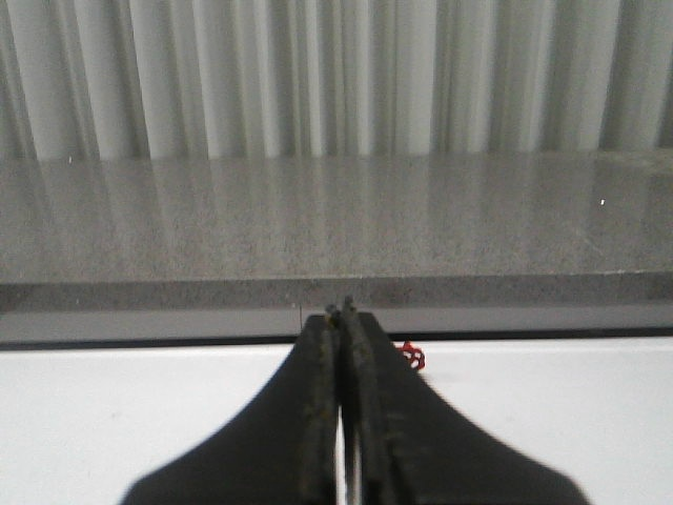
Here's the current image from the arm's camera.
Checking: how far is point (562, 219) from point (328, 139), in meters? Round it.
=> Around 0.55 m.
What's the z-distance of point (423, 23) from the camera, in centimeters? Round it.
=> Around 105 cm.
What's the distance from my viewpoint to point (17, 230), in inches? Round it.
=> Around 31 in.
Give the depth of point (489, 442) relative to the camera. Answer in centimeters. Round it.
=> Around 7 cm.
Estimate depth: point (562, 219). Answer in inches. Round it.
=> Around 31 in.
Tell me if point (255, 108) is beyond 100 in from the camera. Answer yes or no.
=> No.
